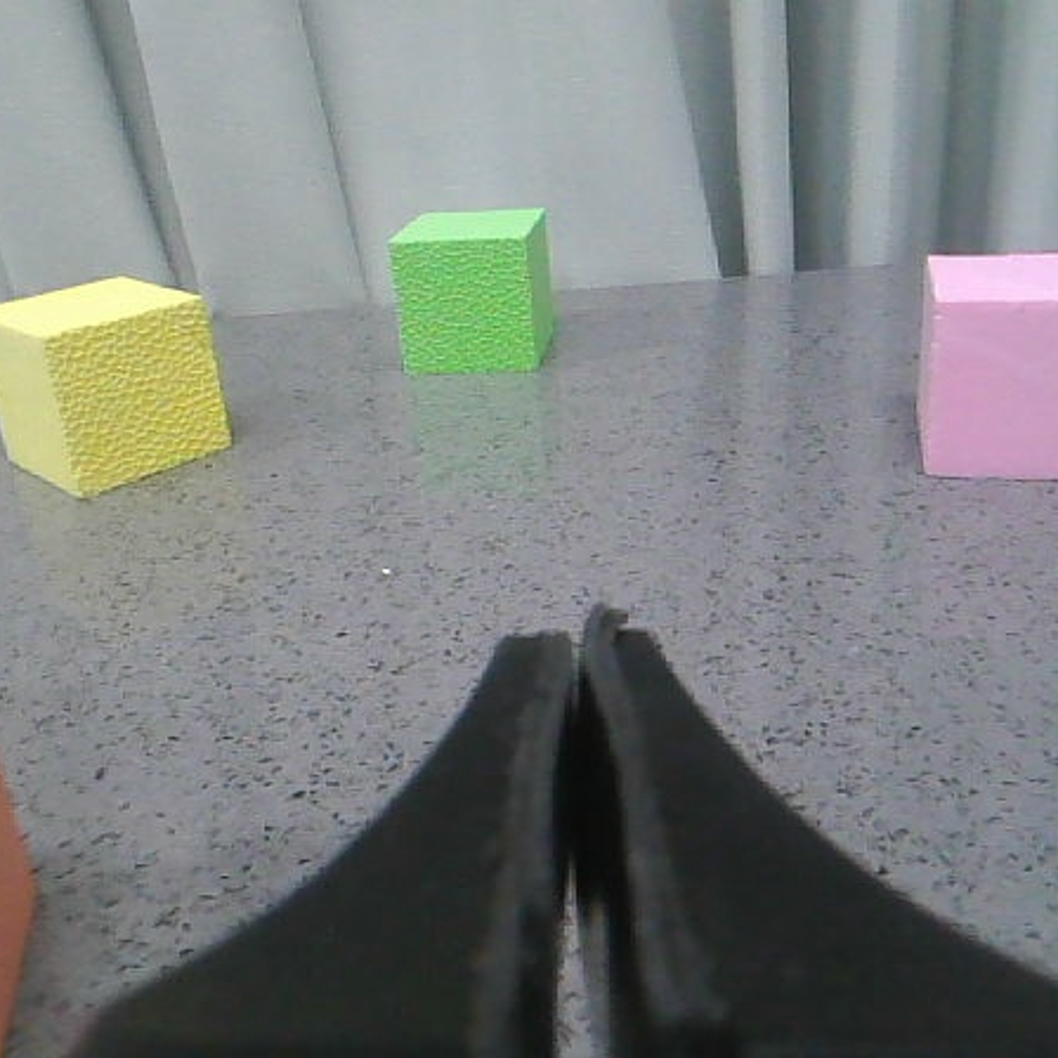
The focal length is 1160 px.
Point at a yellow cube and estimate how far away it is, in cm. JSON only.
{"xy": [102, 371], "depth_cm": 40.3}
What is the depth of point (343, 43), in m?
0.60
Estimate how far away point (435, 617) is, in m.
0.31
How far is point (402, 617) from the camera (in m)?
0.32
